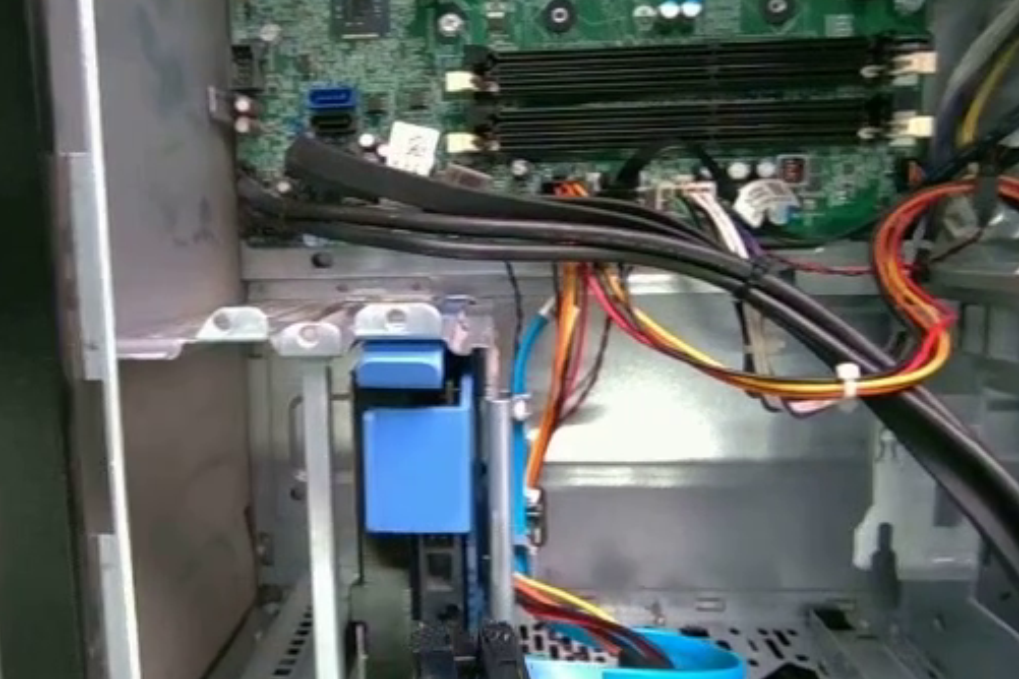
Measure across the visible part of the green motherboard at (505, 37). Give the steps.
Actual span ~ 23.9 cm
Endpoints: (232, 37), (924, 37)
Span in the image = 924 - 232 = 692 px
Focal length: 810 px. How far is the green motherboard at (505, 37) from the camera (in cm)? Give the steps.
Distance = focal length * actual span / span in the image = 810 * 23.9 / 692 = 28.0 cm
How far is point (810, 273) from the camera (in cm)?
29.0
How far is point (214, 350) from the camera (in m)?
0.287
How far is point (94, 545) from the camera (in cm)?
16.2
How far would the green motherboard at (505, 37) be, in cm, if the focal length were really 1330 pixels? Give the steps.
Distance = focal length * actual span / span in the image = 1330 * 23.9 / 692 = 45.9 cm
